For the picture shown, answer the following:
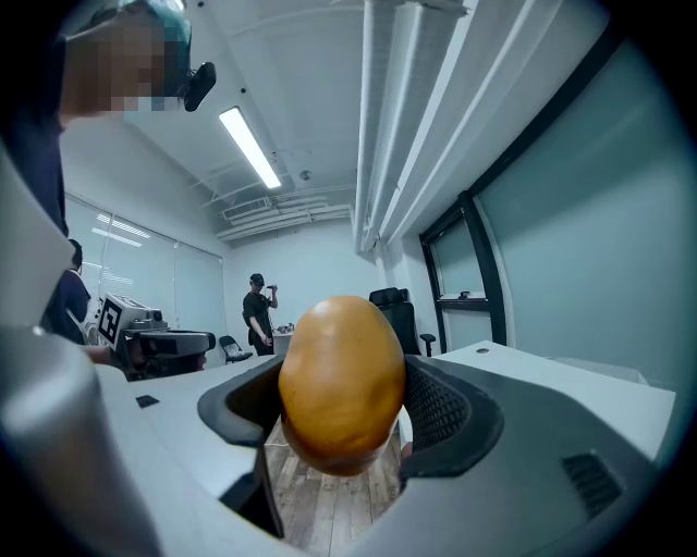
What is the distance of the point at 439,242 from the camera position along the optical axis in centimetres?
177.7

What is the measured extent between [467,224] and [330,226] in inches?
102.93

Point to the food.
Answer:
(340,381)

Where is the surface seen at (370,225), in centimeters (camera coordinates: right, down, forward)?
(31.2, -66.1, 212.7)

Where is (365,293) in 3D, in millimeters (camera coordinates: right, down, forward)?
(342, 342, 3098)

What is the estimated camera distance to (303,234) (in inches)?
129.55

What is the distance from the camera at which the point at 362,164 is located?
40.76 inches

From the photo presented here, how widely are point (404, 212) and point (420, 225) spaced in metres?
0.250

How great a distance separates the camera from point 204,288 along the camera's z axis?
2.424 meters

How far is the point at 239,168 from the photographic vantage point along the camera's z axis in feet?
6.939

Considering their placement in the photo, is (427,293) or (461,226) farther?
(427,293)

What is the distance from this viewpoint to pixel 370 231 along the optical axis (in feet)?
7.415

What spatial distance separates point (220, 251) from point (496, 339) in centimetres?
447.1

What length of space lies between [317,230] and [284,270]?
1.057m

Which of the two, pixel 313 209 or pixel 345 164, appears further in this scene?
pixel 313 209

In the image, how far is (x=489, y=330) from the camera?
112.4 cm

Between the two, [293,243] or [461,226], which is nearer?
[461,226]

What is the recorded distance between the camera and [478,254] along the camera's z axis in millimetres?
1082
